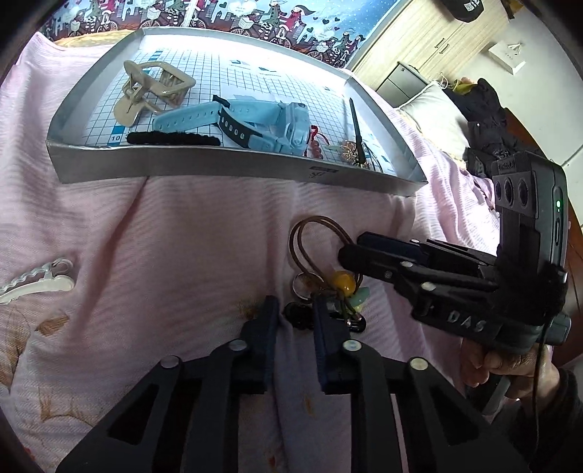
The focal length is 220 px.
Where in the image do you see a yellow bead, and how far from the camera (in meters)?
(343, 282), 0.125 meters

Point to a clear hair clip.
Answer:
(36,282)

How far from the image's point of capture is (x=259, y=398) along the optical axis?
0.285 ft

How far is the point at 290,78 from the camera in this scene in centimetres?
24.4

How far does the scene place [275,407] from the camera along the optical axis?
0.09 metres

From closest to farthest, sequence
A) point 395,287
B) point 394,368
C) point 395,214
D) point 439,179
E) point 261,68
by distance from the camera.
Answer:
point 394,368 < point 395,287 < point 395,214 < point 261,68 < point 439,179

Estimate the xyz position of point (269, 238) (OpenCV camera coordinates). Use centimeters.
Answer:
(-1.3, -0.4, 12.6)

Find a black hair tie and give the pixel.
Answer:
[171,138]

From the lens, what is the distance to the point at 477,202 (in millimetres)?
366

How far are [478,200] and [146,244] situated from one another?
0.59 meters

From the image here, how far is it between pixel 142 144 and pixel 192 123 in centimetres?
5.9

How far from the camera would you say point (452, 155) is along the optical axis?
1.984 ft

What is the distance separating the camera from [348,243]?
144 mm

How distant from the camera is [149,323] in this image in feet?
0.25

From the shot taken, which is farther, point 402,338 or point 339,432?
point 402,338

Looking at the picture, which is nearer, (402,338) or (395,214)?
(402,338)

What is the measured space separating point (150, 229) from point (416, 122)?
2.845 ft

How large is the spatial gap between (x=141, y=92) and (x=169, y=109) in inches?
1.15

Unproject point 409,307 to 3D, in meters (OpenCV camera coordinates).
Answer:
(0.089, 0.048, 0.150)

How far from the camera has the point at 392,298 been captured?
148mm
